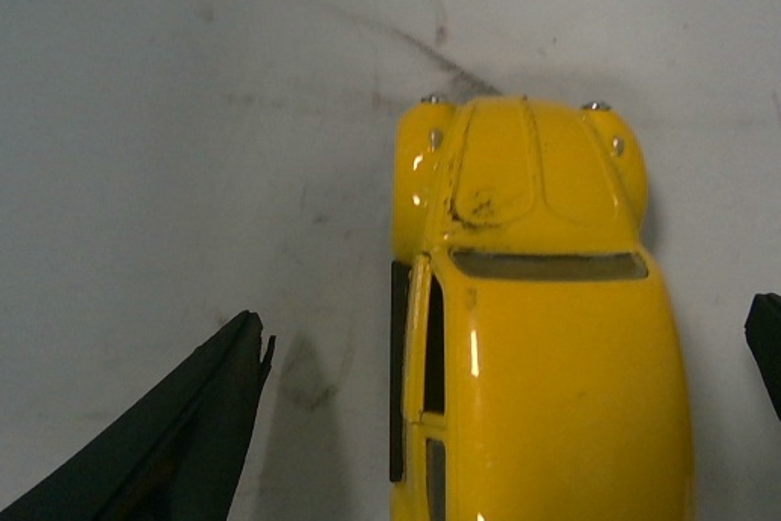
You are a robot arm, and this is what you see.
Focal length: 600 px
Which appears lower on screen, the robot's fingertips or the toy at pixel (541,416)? the toy at pixel (541,416)
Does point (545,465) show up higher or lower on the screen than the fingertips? lower
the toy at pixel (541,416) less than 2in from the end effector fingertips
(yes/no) yes
